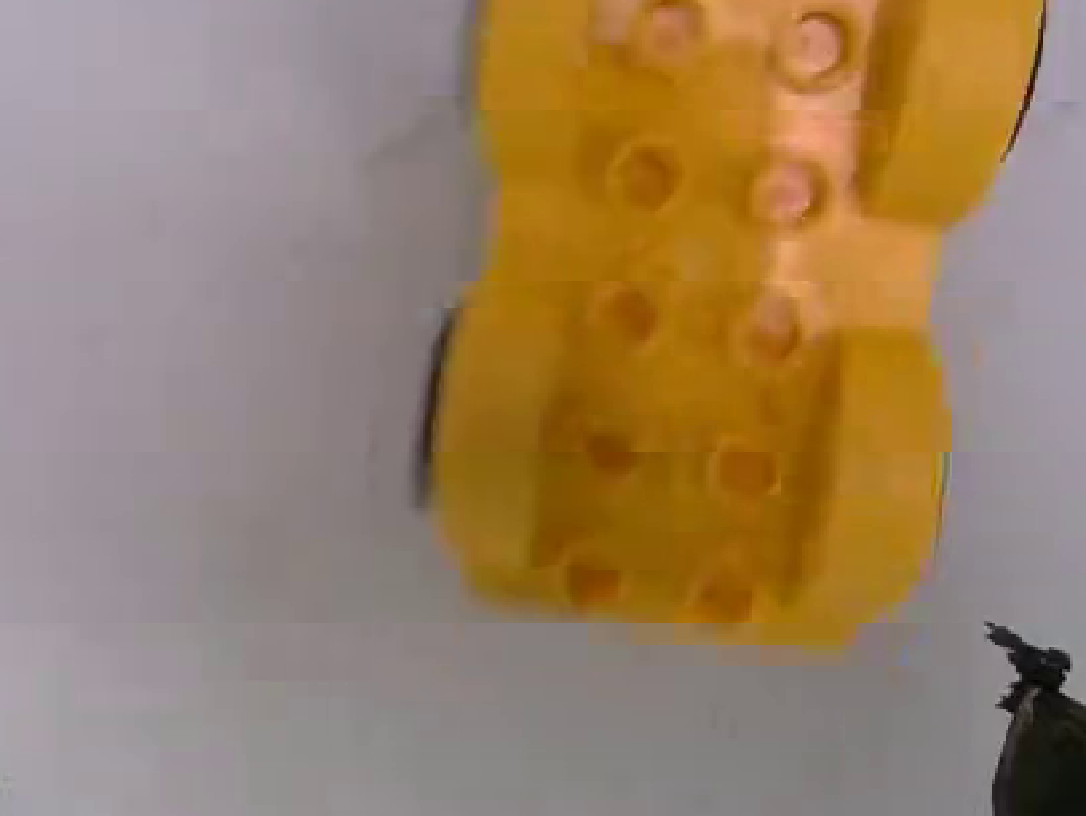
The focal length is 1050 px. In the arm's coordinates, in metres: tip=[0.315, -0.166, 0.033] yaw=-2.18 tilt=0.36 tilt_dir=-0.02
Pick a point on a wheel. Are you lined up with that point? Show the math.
Wheel: pixel (956, 46)
Going straight down, the gripper lands at: (541, 625)
Offset right in the picture ~ 0.042 m
Offset up in the picture ~ 0.065 m
Picture right, in the arm's axes = (cos(yaw), sin(yaw)) = (cos(-2.18), sin(-2.18)) = (-0.572, -0.820)
Picture up, in the arm's axes = (-sin(yaw), cos(yaw)) = (0.820, -0.572)
Move = offset right * picture right + offset up * picture up = 0.042 * (-0.572, -0.820) + 0.065 * (0.820, -0.572) = (0.029, -0.072) m
New position = tip + move = (0.315, -0.166) + (0.029, -0.072) = (0.344, -0.238) m
Length of the move = sqrt(0.029**2 + (-0.072)**2) = 0.078 m
Lined up (within 0.02 m)? 0.078 >= 0.02, so no
